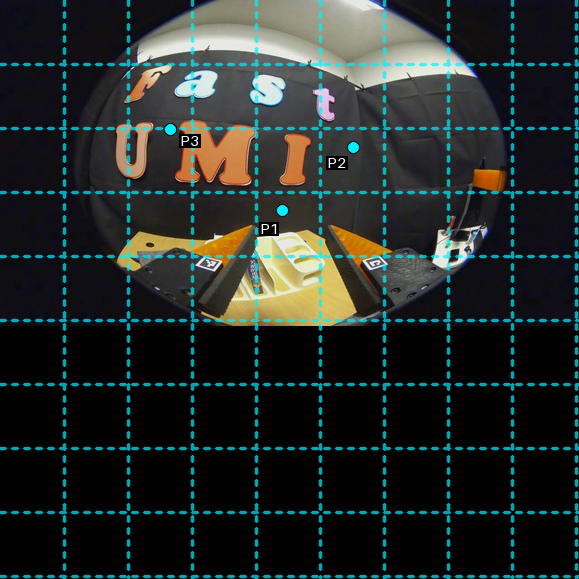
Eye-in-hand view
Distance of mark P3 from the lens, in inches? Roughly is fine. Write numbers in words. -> twenty inches
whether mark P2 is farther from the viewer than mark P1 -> yes
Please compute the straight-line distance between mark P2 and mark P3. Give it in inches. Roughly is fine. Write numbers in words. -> forty-nine inches
